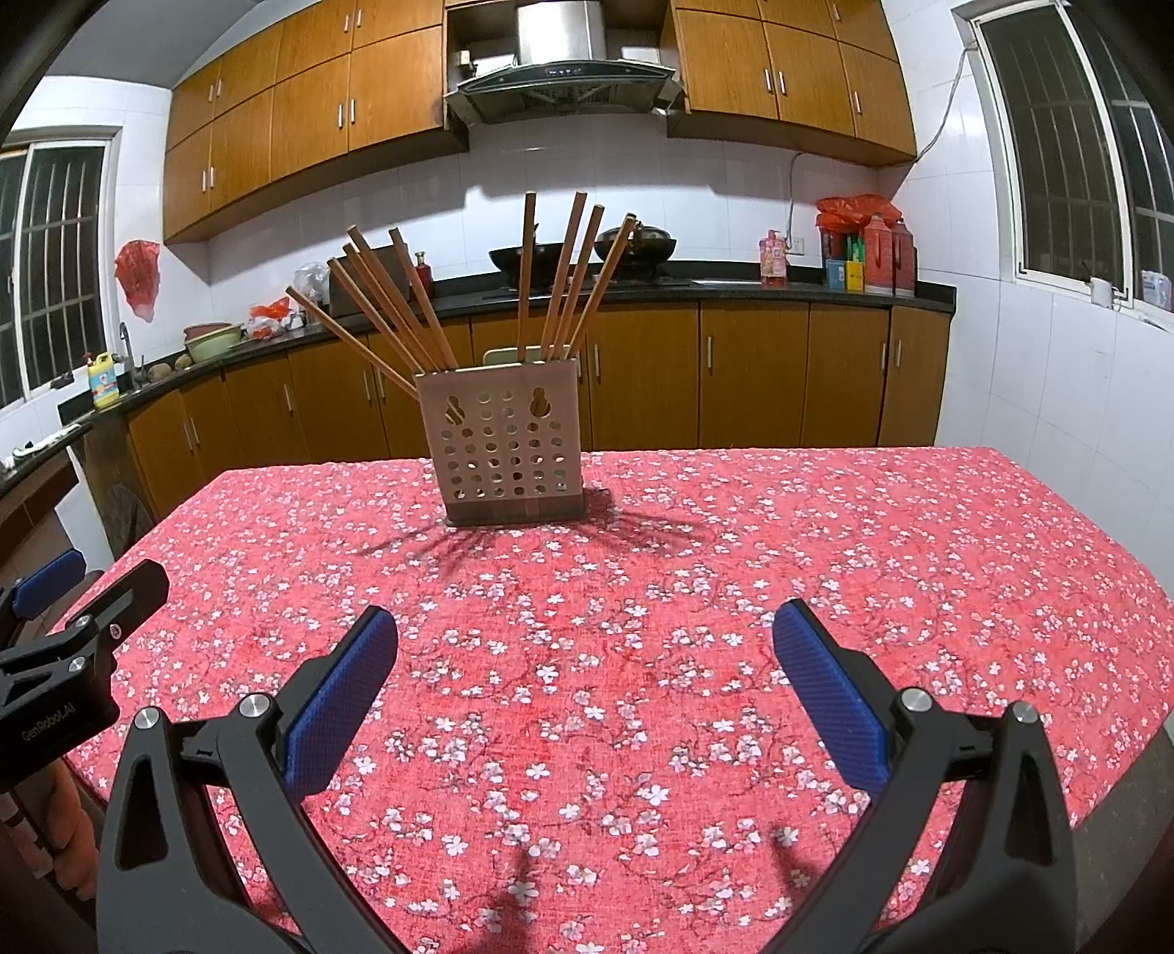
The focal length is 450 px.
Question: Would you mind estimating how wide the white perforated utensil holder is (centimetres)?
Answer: ~12.9 cm

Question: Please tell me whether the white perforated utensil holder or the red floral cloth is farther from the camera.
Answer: the white perforated utensil holder

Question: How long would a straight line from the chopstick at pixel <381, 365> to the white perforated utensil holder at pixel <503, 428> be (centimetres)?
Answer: ~11.7 cm

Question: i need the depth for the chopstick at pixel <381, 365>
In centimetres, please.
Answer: ~33.7 cm

